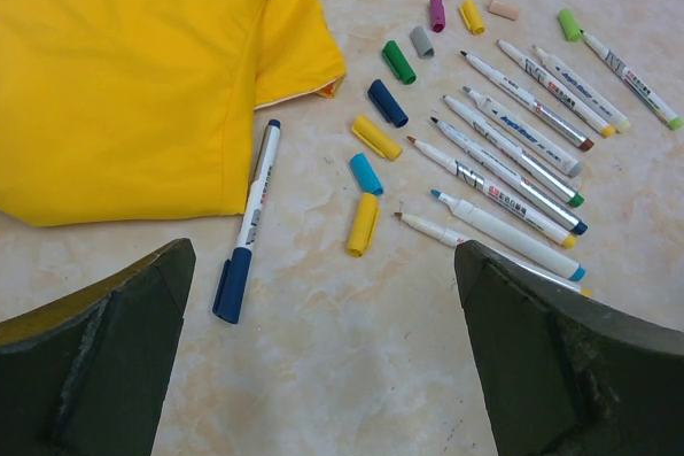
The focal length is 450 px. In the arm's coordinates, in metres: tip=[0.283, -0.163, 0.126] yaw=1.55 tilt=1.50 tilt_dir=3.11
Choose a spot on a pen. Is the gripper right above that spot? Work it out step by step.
Pen: pixel (231, 288)
Where the gripper would land: (290, 351)
Gap right in the image ≈ -0.035 m
Gap up in the image ≈ 0.027 m
Image right, in the arm's axes = (cos(yaw), sin(yaw)) = (cos(1.55), sin(1.55)) = (0.021, 1.000)
Image up, in the arm's axes = (-sin(yaw), cos(yaw)) = (-1.000, 0.021)
Move = gap right × image right + gap up × image up = -0.035 × (0.021, 1.000) + 0.027 × (-1.000, 0.021) = (-0.028, -0.034) m
New position = tip + move = (0.283, -0.163) + (-0.028, -0.034) = (0.255, -0.197) m
Length of the move = √((-0.028)² + (-0.034)²) = 0.044 m
Lined up (within 0.02 m)? 0.044 ≥ 0.02, so no
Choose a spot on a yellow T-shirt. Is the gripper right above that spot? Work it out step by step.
Yellow T-shirt: pixel (118, 45)
Where the gripper would land: (290, 351)
Gap right in the image ≈ -0.117 m
Gap up in the image ≈ 0.154 m
Image right, in the arm's axes = (cos(yaw), sin(yaw)) = (cos(1.55), sin(1.55)) = (0.021, 1.000)
Image up, in the arm's axes = (-sin(yaw), cos(yaw)) = (-1.000, 0.021)
Move = gap right × image right + gap up × image up = -0.117 × (0.021, 1.000) + 0.154 × (-1.000, 0.021) = (-0.156, -0.114) m
New position = tip + move = (0.283, -0.163) + (-0.156, -0.114) = (0.127, -0.277) m
Length of the move = √((-0.156)² + (-0.114)²) = 0.193 m
Lined up (within 0.02 m)? 0.193 ≥ 0.02, so no
